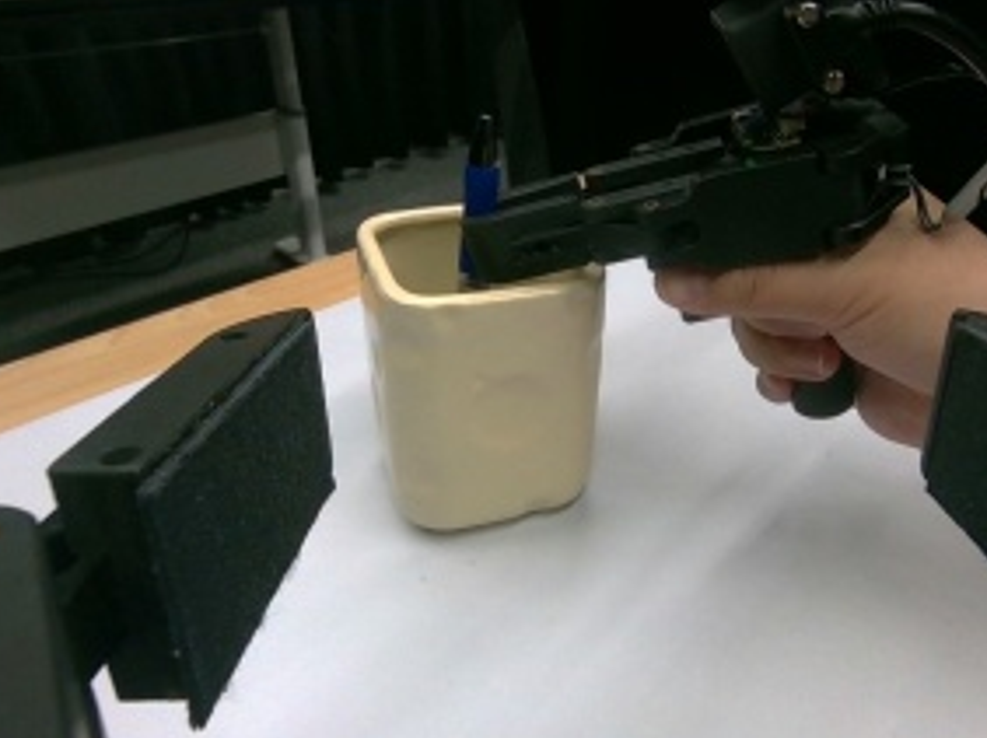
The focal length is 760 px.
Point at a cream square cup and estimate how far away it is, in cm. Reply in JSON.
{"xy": [484, 351], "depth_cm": 25.6}
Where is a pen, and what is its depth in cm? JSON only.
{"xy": [484, 173], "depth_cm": 25.6}
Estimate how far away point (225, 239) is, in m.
2.03
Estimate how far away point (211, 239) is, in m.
2.03
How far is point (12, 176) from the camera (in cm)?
141.8
